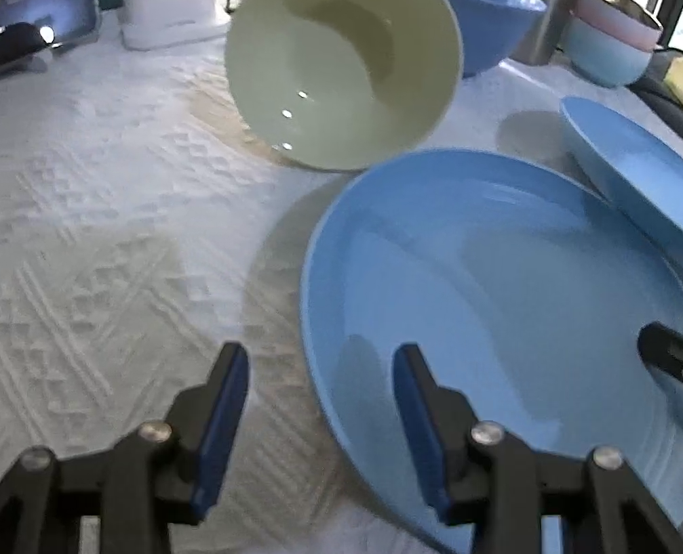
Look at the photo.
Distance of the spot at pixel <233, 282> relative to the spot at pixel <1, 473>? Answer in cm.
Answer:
12.7 centimeters
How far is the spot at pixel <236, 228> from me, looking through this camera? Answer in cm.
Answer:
18.8 centimeters
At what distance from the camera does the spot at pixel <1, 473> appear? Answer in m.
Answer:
0.101 meters
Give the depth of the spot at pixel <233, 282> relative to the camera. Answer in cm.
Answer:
17.0 centimeters
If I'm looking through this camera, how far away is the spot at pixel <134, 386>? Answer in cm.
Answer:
13.6 centimeters
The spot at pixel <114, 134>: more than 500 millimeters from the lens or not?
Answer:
no
